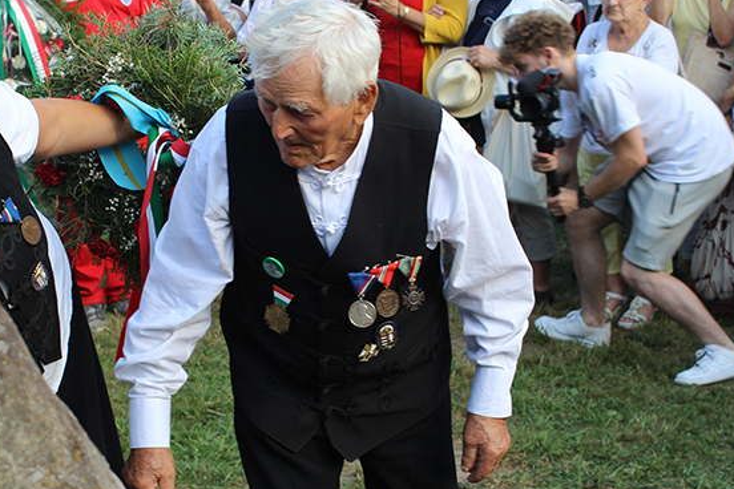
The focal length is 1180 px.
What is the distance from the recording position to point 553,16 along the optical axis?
534 centimetres

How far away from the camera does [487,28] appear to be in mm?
6387

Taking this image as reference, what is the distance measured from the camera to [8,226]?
8.46 feet

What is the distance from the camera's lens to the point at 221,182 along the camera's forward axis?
104 inches

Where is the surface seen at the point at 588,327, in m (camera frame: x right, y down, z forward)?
(1.11, 0.42, 6.07)

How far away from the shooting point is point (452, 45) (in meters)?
6.48

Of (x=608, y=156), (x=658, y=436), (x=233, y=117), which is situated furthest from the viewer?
(x=608, y=156)

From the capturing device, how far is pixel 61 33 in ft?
15.0

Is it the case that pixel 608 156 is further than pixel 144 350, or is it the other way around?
pixel 608 156

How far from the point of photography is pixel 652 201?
551cm

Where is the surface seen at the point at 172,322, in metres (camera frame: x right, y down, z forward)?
(-0.45, 0.18, 2.72)

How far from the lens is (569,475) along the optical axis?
4.60 m

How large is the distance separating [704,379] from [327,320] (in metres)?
3.24

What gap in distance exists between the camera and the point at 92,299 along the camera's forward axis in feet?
20.8

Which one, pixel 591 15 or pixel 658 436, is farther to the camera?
pixel 591 15

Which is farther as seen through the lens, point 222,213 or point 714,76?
point 714,76

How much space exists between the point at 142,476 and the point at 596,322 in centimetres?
376

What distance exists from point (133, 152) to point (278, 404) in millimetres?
763

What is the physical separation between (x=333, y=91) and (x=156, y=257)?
647mm

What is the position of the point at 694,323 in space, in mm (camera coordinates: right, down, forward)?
(1514, 368, 5598)

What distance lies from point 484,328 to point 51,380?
3.43ft

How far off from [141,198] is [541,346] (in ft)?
11.0

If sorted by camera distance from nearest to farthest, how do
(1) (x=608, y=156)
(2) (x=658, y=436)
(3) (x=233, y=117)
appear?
(3) (x=233, y=117) → (2) (x=658, y=436) → (1) (x=608, y=156)
